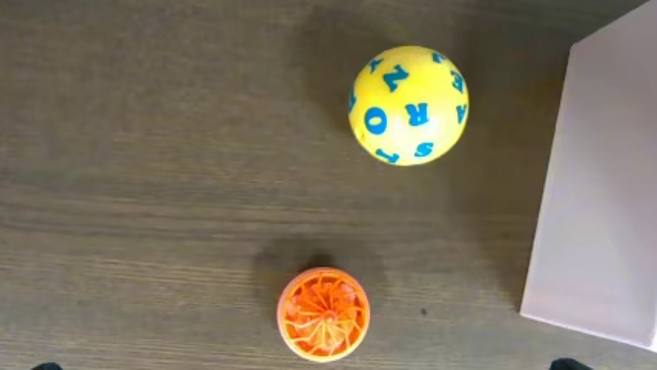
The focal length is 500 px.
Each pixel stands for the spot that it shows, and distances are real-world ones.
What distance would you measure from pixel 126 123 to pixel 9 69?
7.2 centimetres

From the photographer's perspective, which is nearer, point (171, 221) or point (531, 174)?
point (171, 221)

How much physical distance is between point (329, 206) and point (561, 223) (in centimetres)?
14.7

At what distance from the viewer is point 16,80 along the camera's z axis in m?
0.282

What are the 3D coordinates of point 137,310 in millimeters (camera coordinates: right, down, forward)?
(-110, 72, 279)

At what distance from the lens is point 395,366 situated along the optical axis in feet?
0.991

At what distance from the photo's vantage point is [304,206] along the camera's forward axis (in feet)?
0.997

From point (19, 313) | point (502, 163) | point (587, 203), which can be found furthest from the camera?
point (502, 163)

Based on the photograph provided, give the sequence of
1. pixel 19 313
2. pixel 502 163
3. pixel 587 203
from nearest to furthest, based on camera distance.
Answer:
pixel 19 313 < pixel 587 203 < pixel 502 163

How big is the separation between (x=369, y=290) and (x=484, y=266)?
0.077m

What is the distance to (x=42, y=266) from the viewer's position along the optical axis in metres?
0.272

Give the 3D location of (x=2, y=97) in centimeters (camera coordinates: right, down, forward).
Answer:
(-18.6, -5.0, 28.0)

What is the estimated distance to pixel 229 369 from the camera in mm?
284

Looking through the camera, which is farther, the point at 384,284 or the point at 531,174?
the point at 531,174

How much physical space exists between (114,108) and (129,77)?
0.021 meters

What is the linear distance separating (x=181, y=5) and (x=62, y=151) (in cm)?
11.2

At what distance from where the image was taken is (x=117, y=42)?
0.295 m

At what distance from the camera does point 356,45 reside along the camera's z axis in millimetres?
322

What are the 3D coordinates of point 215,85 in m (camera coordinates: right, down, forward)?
(-0.068, -0.060, 0.303)

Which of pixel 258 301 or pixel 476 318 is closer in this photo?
pixel 258 301

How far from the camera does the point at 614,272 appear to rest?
26.8 centimetres

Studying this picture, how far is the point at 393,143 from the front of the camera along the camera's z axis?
10.51 inches

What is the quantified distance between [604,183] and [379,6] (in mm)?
173
